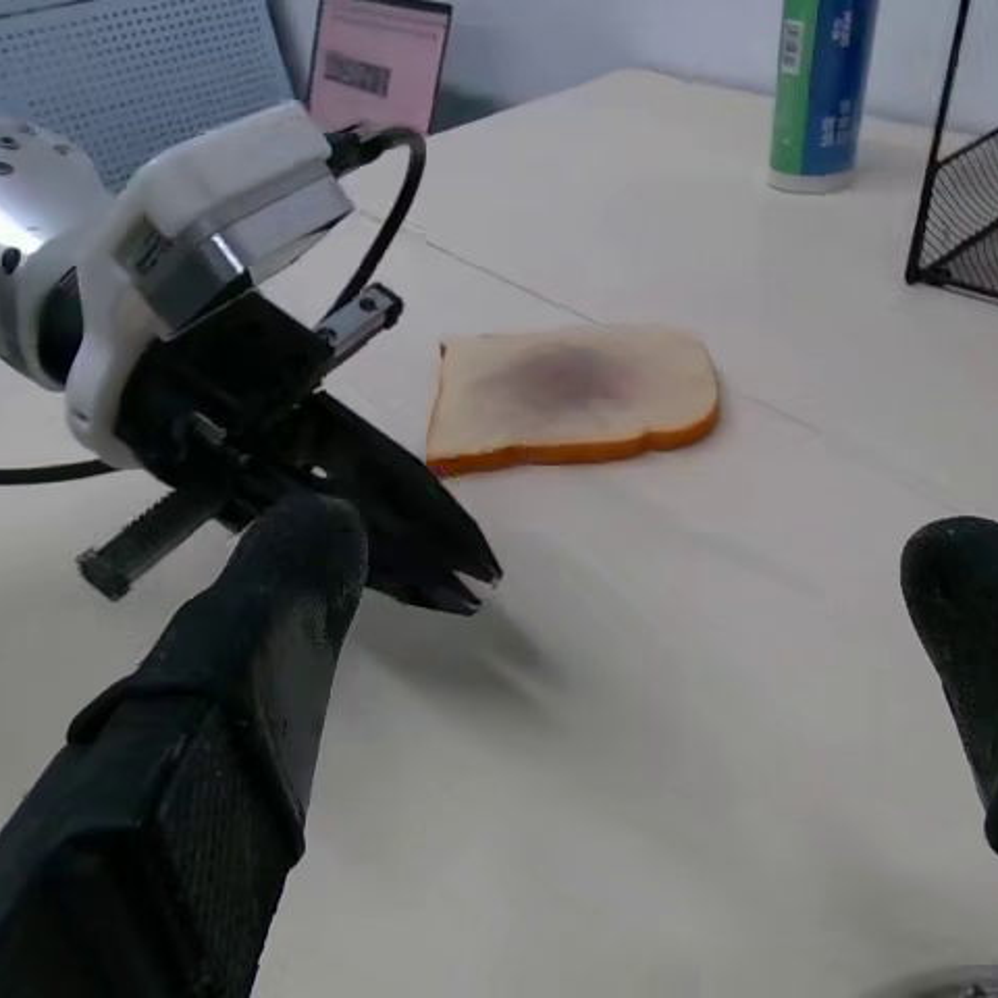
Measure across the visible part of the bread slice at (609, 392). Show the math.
Actual size ≈ 13.9 cm
Edges: (434, 408), (716, 383)
Size in the image = √((716 − 434)² + (408 − 383)²) = 283 px
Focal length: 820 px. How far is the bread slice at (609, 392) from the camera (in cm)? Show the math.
Distance from the camera = focal length × actual size ÷ size in the image = 820 × 13.9 ÷ 283 = 40.3 cm
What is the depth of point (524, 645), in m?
0.288
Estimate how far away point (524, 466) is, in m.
0.373
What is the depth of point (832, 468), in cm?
35.3
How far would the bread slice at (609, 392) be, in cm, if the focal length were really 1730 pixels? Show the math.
Distance from the camera = focal length × actual size ÷ size in the image = 1730 × 13.9 ÷ 283 = 85.0 cm
